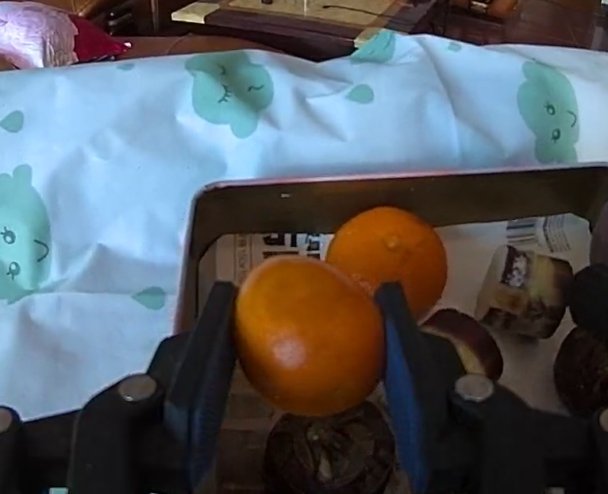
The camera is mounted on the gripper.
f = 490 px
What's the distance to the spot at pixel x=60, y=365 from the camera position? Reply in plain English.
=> Looking through the camera, the spot at pixel x=60, y=365 is about 0.170 metres away.
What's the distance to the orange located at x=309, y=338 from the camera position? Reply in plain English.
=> Looking through the camera, the orange located at x=309, y=338 is about 0.098 metres away.
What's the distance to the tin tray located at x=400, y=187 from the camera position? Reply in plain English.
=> Looking through the camera, the tin tray located at x=400, y=187 is about 0.192 metres away.
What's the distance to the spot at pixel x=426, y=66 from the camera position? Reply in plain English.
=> Looking through the camera, the spot at pixel x=426, y=66 is about 0.232 metres away.
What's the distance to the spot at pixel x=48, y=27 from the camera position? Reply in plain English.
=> Looking through the camera, the spot at pixel x=48, y=27 is about 1.040 metres away.
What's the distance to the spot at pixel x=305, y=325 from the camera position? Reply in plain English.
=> Looking through the camera, the spot at pixel x=305, y=325 is about 0.099 metres away.
